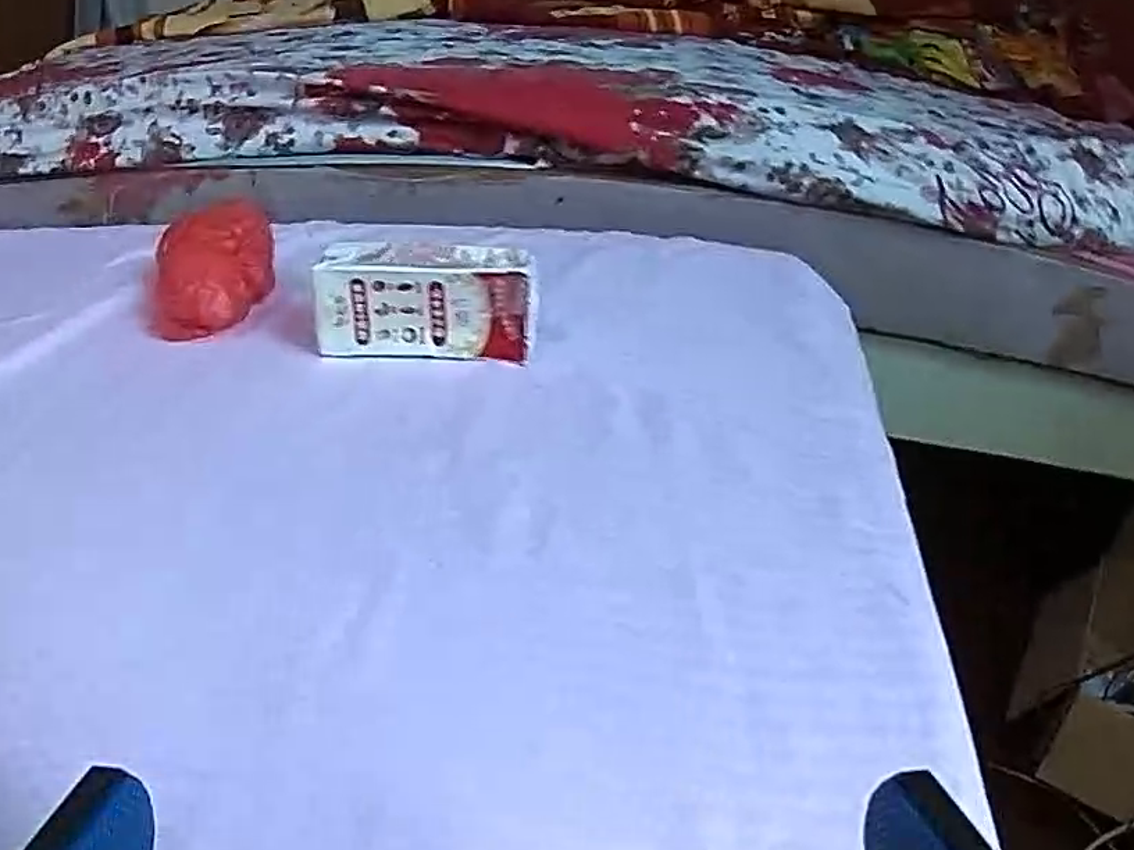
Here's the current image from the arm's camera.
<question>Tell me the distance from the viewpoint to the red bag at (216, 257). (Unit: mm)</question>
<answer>443 mm.</answer>
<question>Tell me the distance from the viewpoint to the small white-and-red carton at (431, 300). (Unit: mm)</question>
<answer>405 mm.</answer>
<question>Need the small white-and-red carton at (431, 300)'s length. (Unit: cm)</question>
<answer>around 11.0 cm</answer>
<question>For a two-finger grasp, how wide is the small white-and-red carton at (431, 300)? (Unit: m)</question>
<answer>I'd estimate 0.057 m.</answer>
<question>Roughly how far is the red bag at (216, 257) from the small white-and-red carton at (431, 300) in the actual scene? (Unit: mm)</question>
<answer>Close to 139 mm.</answer>
